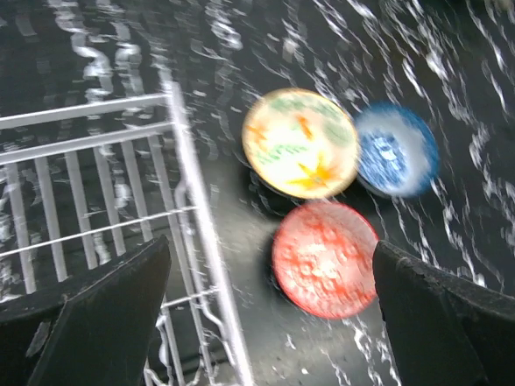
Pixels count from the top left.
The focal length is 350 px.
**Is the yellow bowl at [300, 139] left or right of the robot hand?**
Right

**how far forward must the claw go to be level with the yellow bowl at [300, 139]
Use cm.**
23.6 cm

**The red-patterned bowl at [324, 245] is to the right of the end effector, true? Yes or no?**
Yes

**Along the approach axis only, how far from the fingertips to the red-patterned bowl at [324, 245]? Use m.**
0.136 m

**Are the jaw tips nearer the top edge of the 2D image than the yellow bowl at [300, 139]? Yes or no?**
No

